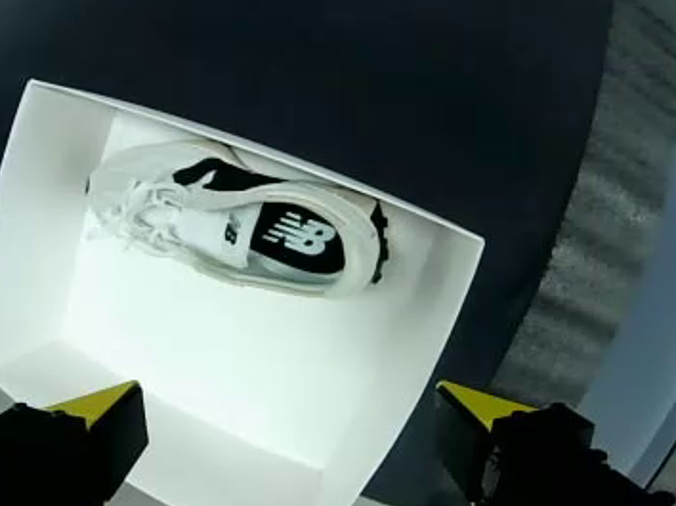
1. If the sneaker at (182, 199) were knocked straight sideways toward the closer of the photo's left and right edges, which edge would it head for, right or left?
left
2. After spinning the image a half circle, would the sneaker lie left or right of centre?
right
